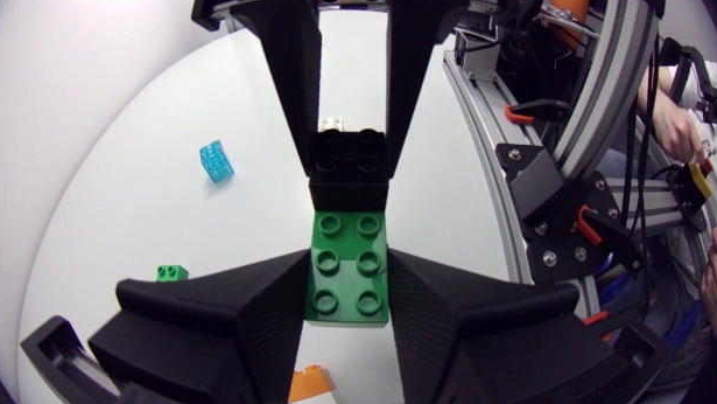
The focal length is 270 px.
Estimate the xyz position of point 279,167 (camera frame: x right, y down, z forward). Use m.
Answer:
(-0.099, -0.042, 0.319)

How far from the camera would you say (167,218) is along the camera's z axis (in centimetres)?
28.1

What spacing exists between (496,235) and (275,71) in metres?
0.25

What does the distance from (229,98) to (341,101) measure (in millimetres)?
229

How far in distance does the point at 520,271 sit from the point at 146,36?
111.1 cm

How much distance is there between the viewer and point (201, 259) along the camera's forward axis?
247mm

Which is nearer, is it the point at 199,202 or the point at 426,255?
the point at 426,255

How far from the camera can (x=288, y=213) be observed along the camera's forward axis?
0.912 ft

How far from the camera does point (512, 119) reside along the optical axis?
28.4 cm

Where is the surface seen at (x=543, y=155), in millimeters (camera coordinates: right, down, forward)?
(157, -36, 181)

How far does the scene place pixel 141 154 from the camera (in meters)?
0.37

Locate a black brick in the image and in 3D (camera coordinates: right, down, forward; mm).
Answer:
(349, 169), at (-4, -13, 106)

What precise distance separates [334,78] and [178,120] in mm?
319

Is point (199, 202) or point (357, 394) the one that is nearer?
point (357, 394)

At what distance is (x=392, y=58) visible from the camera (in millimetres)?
87

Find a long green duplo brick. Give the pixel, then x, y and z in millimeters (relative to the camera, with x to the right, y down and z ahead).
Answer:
(349,269), at (-3, 26, 101)

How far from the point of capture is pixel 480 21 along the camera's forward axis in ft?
1.01

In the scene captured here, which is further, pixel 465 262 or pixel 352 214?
pixel 465 262

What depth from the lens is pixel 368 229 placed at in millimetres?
111

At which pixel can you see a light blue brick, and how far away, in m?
[216,160], 0.290 m
